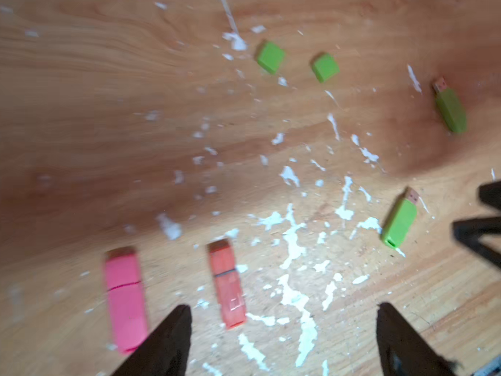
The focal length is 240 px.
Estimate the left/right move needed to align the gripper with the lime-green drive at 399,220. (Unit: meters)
0.107 m right

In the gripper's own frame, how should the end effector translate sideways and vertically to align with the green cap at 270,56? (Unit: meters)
0.011 m left; 0.081 m up

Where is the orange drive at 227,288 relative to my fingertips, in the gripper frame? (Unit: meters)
0.041 m left; 0.058 m down; 0.061 m forward

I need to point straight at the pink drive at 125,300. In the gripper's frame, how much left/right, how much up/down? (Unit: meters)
0.103 m left; 0.049 m down

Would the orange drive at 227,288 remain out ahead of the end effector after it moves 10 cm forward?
nope

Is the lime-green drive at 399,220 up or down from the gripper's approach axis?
down

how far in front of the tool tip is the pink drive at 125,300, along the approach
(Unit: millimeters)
~45 mm

